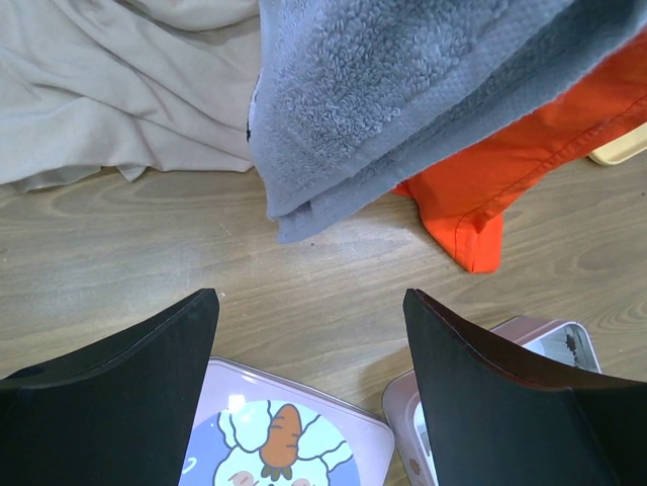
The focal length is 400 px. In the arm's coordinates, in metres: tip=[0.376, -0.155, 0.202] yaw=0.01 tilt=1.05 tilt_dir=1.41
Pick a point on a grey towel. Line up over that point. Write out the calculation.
Grey towel: at (376, 88)
Going straight down, the gripper lands at: (254, 304)
Offset right in the picture ≈ -0.004 m
Offset up in the picture ≈ 0.043 m
Picture right, in the arm's axes = (cos(yaw), sin(yaw)) = (cos(0.01), sin(0.01)) = (1.000, 0.010)
Picture up, in the arm's axes = (-sin(yaw), cos(yaw)) = (-0.010, 1.000)
Move = offset right × picture right + offset up × picture up = -0.004 × (1.000, 0.010) + 0.043 × (-0.010, 1.000) = (-0.004, 0.043) m
Goal = tip + move = (0.376, -0.155) + (-0.004, 0.043) = (0.372, -0.112) m
Distance to move = √((-0.004)² + 0.043²) = 0.043 m
Lined up before the move (within 0.02 m)? 0.043 ≥ 0.02, so no
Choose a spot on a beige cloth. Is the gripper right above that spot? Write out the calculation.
Beige cloth: at (133, 86)
Going straight down, the gripper lands at: (254, 304)
Offset right in the picture ≈ -0.097 m
Offset up in the picture ≈ 0.158 m
Picture right, in the arm's axes = (cos(yaw), sin(yaw)) = (cos(0.01), sin(0.01)) = (1.000, 0.010)
Picture up, in the arm's axes = (-sin(yaw), cos(yaw)) = (-0.010, 1.000)
Move = offset right × picture right + offset up × picture up = -0.097 × (1.000, 0.010) + 0.158 × (-0.010, 1.000) = (-0.099, 0.157) m
Goal = tip + move = (0.376, -0.155) + (-0.099, 0.157) = (0.277, 0.002) m
Distance to move = √((-0.099)² + 0.157²) = 0.186 m
Lined up (within 0.02 m)? 0.186 ≥ 0.02, so no
